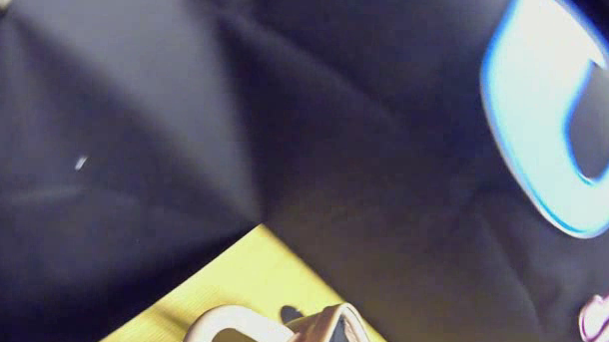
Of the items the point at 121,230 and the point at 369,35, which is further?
the point at 121,230

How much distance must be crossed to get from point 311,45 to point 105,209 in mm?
393

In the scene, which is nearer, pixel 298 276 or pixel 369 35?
pixel 369 35

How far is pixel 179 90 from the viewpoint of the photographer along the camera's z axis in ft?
1.251

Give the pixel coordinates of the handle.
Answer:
(211, 326)

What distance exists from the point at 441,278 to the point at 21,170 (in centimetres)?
60.4

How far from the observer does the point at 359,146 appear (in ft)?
1.322

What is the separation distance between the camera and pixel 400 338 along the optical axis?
0.490 m

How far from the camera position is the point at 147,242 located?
1.549 ft

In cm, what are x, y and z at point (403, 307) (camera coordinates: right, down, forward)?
(18.0, 23.2, 46.6)

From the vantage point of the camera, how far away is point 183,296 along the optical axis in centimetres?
31.3

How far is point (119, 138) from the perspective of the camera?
1.201 feet

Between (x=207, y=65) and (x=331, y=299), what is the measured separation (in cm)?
44.9

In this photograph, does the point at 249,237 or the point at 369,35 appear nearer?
the point at 369,35

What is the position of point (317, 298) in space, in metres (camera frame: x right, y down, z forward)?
(0.032, 0.227, 0.481)

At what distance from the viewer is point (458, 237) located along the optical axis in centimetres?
39.5

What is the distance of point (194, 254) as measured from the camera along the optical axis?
529mm

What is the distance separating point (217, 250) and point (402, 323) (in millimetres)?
367
